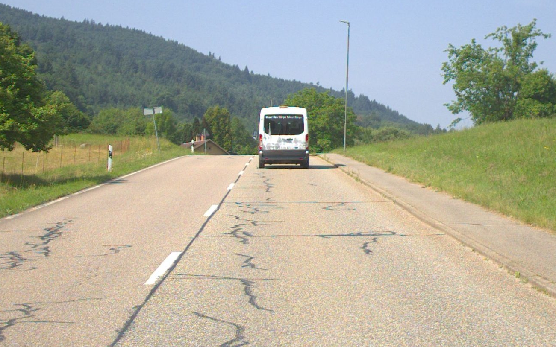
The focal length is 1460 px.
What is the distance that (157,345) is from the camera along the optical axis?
10742mm

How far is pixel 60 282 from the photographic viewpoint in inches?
615

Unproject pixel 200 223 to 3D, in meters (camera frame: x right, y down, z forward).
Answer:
(-1.32, 0.84, 25.02)

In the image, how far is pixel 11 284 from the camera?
1561 centimetres

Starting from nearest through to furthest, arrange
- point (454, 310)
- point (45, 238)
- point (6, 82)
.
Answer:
point (454, 310) → point (45, 238) → point (6, 82)

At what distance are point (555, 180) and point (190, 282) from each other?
14954 millimetres

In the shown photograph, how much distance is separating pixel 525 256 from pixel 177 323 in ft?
22.3

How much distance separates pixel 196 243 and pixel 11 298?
6551 mm

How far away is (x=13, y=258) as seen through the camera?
19188mm

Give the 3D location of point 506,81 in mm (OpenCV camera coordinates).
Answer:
(12495, -4993, 79725)

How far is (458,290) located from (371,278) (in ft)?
4.38

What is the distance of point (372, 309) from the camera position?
12994 mm

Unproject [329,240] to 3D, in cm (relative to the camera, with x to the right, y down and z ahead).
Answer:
(73, 95, 2092)

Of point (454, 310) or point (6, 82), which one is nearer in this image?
point (454, 310)

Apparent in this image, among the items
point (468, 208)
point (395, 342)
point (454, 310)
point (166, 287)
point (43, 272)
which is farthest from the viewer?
point (468, 208)

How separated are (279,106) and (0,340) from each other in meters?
46.2

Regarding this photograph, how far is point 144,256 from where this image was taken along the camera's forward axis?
1842cm

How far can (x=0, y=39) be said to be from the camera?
43.2m

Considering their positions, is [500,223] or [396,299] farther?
[500,223]

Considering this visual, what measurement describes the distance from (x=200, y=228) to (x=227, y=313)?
11.0 meters

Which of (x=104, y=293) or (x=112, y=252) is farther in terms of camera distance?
(x=112, y=252)

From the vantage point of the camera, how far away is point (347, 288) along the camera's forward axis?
579 inches

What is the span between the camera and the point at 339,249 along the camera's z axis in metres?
19.7
